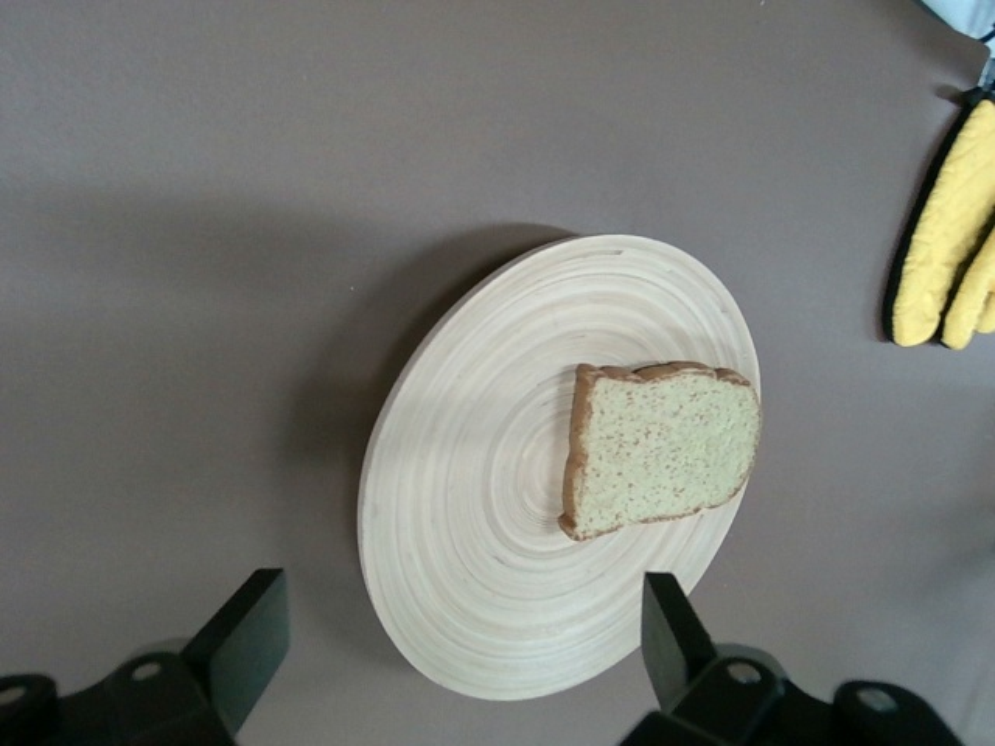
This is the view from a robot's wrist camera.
How far does the hand have to reach forward to get level with the bread located at (664, 435)?
[A] 43.2 inches [B] 4.3 inches [C] 20.1 inches [D] 9.3 inches
[D]
How far does the hand have to reach forward to get level with the plate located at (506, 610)?
[A] 3.6 inches [B] 2.3 inches [C] 5.5 inches [D] 8.5 inches
[D]
To point my fingers straight at the plate, up or down in my image?
[A] up [B] down
[B]
Quick one: lateral offset from the jaws to the bread located at (664, 435)?
[A] 4.6 inches right [B] 4.6 inches left
[A]
Left or right: where is the plate relative to the jaws?
[A] left [B] right
[B]
